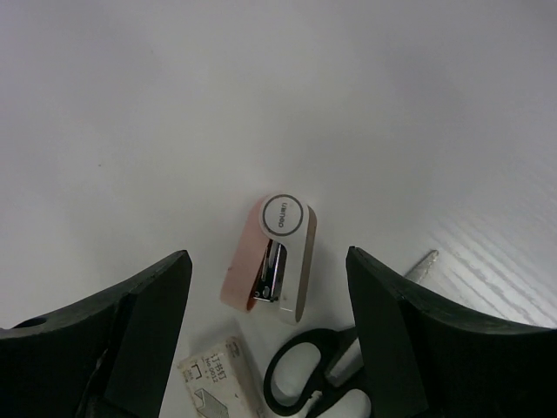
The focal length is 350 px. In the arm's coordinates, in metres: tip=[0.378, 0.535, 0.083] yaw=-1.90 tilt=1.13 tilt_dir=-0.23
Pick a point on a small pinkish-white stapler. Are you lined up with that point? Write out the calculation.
Small pinkish-white stapler: at (271, 261)
Spot straight below the gripper: (282, 262)
Error right in the image ≈ -0.006 m
Error up in the image ≈ 0.000 m
Image right, in the arm's axes = (cos(yaw), sin(yaw)) = (cos(-1.90), sin(-1.90)) = (-0.323, -0.946)
Image up, in the arm's axes = (-sin(yaw), cos(yaw)) = (0.946, -0.323)
Move = error right × image right + error up × image up = -0.006 × (-0.323, -0.946) + 0.000 × (0.946, -0.323) = (0.002, 0.006) m
Target = tip + move = (0.378, 0.535) + (0.002, 0.006) = (0.380, 0.541) m
Distance to move = √(0.002² + 0.006²) = 0.006 m
Lined up (within 0.02 m)? 0.006 < 0.02, so yes
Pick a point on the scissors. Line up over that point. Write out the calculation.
Scissors: at (332, 343)
Spot straight below the gripper: (282, 262)
Error right in the image ≈ 0.021 m
Error up in the image ≈ -0.041 m
Image right, in the arm's axes = (cos(yaw), sin(yaw)) = (cos(-1.90), sin(-1.90)) = (-0.323, -0.946)
Image up, in the arm's axes = (-sin(yaw), cos(yaw)) = (0.946, -0.323)
Move = error right × image right + error up × image up = 0.021 × (-0.323, -0.946) + (-0.041) × (0.946, -0.323) = (-0.046, -0.007) m
Target = tip + move = (0.378, 0.535) + (-0.046, -0.007) = (0.332, 0.528) m
Distance to move = √((-0.046)² + (-0.007)²) = 0.047 m
Lined up already (within 0.02 m)? 0.047 ≥ 0.02, so no
